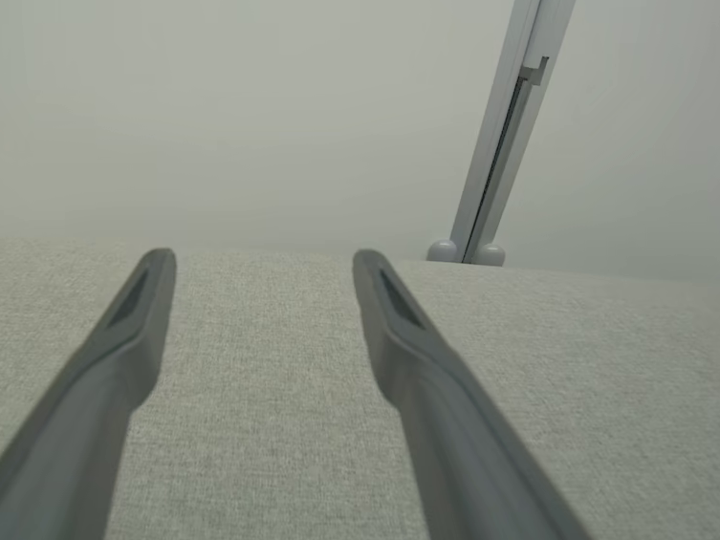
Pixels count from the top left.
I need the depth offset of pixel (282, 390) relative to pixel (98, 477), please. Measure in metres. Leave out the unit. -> 0.184
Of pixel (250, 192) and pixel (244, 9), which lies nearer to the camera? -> pixel (244, 9)
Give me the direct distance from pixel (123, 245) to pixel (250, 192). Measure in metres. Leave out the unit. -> 0.289
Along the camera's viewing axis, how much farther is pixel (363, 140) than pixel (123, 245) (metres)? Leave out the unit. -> 0.249
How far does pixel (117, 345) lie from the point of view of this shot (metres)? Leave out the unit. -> 0.072
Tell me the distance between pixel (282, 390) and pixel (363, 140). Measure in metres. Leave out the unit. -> 0.442
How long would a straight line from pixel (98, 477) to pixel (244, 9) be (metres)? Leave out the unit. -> 0.572
